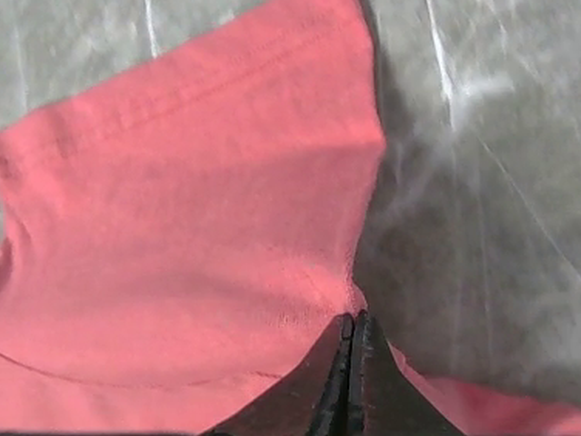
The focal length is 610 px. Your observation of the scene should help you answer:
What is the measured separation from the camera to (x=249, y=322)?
23.4cm

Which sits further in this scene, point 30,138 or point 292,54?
point 30,138

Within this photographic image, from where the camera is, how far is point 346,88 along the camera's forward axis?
0.213 meters

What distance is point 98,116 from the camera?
27.1 centimetres

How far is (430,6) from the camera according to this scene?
202mm

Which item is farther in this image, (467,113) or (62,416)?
(62,416)

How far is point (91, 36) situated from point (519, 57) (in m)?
0.177

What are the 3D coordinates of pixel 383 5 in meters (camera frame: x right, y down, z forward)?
(0.032, -0.072, 0.209)

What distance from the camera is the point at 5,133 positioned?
0.301 meters

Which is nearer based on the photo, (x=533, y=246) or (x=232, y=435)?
(x=232, y=435)

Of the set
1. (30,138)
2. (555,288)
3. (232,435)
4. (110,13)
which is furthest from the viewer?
(30,138)

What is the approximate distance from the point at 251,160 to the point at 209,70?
0.038 metres

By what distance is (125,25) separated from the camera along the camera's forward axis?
26.3cm

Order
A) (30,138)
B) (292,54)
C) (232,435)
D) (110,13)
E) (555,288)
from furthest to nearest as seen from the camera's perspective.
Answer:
(30,138)
(110,13)
(292,54)
(555,288)
(232,435)

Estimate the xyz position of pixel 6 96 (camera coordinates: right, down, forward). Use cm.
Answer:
(-12.8, -5.5, 30.0)

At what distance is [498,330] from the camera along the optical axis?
201 millimetres

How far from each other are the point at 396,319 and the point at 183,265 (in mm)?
88

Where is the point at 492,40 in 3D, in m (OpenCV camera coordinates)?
(0.065, -0.057, 0.193)

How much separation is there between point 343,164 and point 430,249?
1.68 inches

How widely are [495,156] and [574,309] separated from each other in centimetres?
5.7

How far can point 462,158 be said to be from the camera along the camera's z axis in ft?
0.661

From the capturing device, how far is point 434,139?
20.6cm

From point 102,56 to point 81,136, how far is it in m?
0.035
